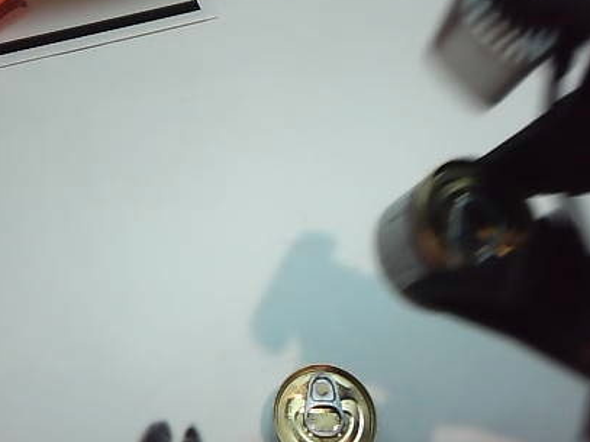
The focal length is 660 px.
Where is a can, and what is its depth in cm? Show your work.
Pixel: (323, 419)
Edge pixels: (273, 423), (376, 423)
Apparent span = 376 - 273 = 103 px
Real span: about 4.8 cm
Distance from the camera = focal length * real span / apparent span = 660 * 4.8 / 103 = 30.8 cm
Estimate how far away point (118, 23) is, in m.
0.581
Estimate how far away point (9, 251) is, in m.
0.450
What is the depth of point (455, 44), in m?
0.177
